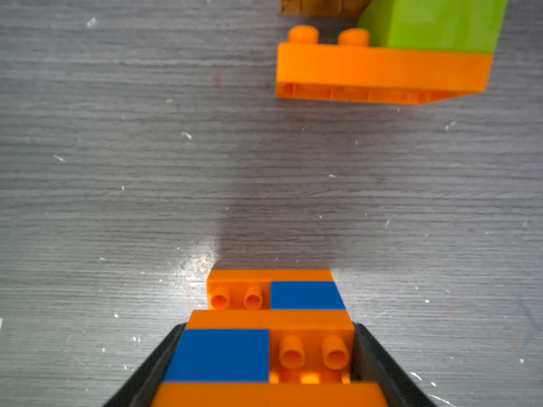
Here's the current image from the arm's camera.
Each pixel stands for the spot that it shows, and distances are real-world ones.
[INFO] the spot at pixel (449, 65) to the spot at pixel (14, 372) straight line: 26.4 cm
[INFO] the spot at pixel (524, 236) to the spot at pixel (406, 267) straight line: 5.8 cm
[INFO] the spot at pixel (220, 393) to the spot at pixel (309, 194) straight line: 7.7 cm
[INFO] the spot at pixel (160, 158) observed depth: 10.6 cm
